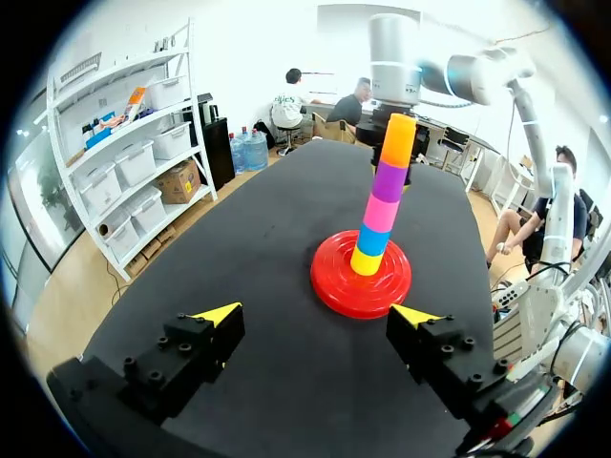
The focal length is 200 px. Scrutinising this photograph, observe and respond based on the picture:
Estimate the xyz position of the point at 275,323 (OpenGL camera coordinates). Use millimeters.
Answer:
(-56, -129, -263)

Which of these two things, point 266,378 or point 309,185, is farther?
point 309,185

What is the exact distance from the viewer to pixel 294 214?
44.5 centimetres

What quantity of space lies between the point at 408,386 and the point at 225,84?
2.585 meters

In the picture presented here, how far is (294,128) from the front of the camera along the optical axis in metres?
2.153

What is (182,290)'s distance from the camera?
0.284 meters

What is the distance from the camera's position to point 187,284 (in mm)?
293

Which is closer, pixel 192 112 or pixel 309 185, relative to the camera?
pixel 309 185

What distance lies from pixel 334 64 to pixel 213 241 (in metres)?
2.906

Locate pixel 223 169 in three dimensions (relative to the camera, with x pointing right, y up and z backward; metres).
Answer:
(-0.896, 0.631, -1.768)

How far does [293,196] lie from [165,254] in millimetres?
336

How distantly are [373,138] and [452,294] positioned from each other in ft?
1.062

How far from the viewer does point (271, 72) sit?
82.95 inches

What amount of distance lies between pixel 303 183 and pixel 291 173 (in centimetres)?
7.3

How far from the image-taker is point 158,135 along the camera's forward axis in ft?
3.234

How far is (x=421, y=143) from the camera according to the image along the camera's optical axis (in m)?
1.963

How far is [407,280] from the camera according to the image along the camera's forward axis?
0.975ft

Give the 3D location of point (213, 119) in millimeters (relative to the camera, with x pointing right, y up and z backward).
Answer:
(-955, 1070, -1497)

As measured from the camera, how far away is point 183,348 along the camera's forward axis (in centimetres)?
5.0

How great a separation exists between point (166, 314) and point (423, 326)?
0.353 metres

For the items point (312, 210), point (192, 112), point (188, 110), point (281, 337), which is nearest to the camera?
point (281, 337)

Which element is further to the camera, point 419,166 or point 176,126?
point 176,126

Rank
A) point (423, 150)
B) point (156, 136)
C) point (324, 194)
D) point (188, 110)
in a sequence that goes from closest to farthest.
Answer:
point (324, 194)
point (156, 136)
point (188, 110)
point (423, 150)
